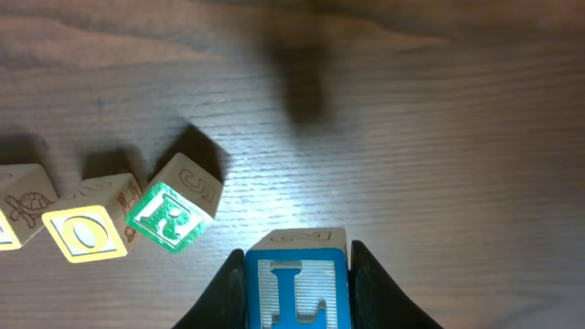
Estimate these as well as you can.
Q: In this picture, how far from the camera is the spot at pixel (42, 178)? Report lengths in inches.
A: 5.9
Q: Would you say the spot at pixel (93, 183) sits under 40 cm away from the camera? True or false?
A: True
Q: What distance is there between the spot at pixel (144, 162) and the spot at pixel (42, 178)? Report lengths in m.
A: 0.052
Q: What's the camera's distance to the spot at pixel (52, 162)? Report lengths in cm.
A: 15.1
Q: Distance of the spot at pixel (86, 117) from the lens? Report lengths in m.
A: 0.142
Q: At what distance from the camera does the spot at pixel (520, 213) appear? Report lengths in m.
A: 0.176
